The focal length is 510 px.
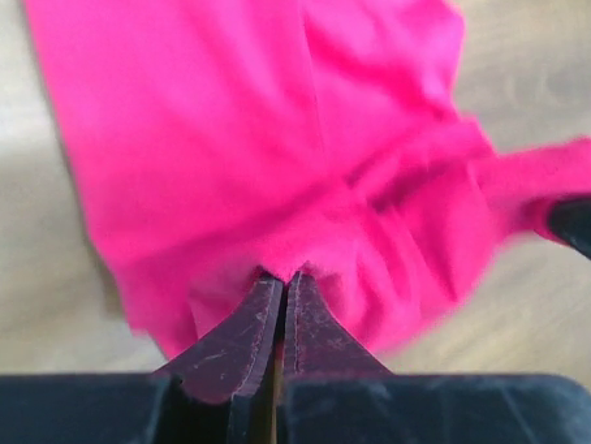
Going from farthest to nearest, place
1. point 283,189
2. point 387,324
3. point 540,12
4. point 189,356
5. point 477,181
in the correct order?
point 540,12 > point 283,189 > point 477,181 > point 387,324 > point 189,356

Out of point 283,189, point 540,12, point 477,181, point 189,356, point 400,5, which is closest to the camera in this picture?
point 189,356

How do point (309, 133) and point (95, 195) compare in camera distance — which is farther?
point (309, 133)

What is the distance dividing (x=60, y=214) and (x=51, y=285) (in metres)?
0.03

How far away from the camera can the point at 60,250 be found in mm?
190

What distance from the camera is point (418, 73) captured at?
25.5cm

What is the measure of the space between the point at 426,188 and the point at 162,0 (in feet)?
0.43

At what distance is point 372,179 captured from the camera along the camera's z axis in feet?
0.80

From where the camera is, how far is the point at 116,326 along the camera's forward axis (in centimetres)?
20.2

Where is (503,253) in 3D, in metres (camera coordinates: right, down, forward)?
(0.133, 0.020, 0.321)

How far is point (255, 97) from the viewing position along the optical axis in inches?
8.60

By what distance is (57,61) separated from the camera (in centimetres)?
18.3

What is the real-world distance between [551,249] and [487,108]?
11.6cm

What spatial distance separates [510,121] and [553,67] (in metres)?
0.06

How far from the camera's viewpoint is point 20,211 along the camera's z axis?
0.18 metres

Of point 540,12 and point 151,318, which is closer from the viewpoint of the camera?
point 151,318

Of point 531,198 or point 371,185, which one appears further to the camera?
point 371,185

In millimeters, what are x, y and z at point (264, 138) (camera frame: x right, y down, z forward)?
(-13, -36, 223)

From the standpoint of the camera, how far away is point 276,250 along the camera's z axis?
0.503 feet

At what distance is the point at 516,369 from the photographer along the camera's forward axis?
13.27 inches

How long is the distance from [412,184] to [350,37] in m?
0.08

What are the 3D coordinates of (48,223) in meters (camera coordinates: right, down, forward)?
(-0.090, 0.000, 0.187)

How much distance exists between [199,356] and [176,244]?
4.94 inches
